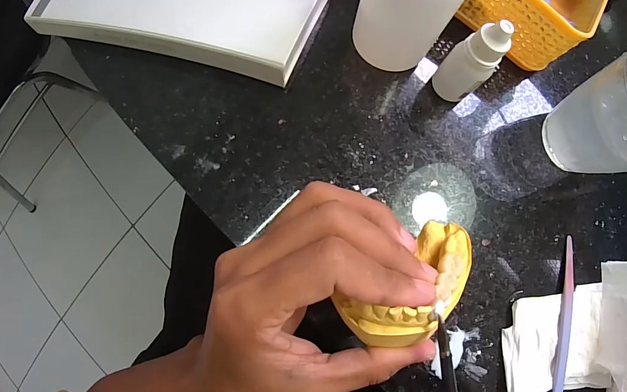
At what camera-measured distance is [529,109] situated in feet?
0.713

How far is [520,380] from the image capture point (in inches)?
7.30

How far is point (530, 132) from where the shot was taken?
8.53 inches

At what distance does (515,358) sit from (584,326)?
0.067 metres

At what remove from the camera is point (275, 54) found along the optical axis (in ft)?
0.618

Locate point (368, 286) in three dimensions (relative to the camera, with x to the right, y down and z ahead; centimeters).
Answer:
(1.9, 3.1, 12.3)

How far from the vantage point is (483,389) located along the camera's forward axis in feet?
0.634

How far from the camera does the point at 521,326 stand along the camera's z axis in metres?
0.193

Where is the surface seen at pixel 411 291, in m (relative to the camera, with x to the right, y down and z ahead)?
(0.036, 0.034, 0.128)

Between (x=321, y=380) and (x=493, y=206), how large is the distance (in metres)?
0.144

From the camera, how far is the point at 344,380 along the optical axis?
0.144 m

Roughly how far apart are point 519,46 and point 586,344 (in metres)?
0.212

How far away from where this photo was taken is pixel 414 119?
0.700ft

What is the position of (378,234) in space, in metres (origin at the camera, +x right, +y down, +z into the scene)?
(0.024, 0.014, 0.139)

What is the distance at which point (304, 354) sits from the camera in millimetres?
148

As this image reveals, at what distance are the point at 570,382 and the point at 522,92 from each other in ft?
0.685
